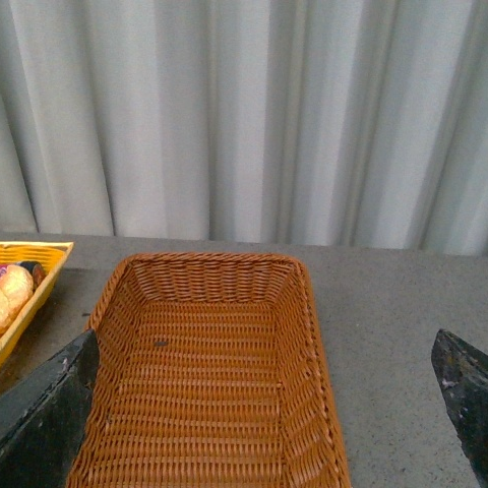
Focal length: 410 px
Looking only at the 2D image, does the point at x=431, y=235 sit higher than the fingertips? yes
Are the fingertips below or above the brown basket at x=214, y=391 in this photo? above
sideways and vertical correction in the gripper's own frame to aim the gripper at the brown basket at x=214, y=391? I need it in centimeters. 1.9 cm to the left, then 26.2 cm down
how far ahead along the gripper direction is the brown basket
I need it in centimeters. about 20.7 cm
